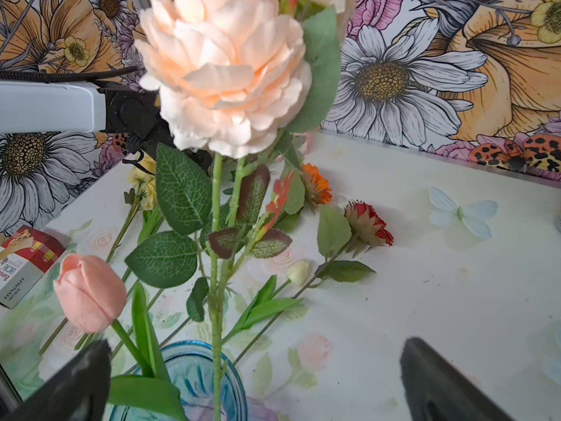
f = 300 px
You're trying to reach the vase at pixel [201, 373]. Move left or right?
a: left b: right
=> a
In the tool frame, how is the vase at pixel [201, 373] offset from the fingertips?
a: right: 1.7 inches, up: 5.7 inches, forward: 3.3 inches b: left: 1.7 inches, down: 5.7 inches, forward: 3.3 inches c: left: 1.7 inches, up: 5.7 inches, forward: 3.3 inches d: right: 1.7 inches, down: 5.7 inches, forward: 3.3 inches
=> b
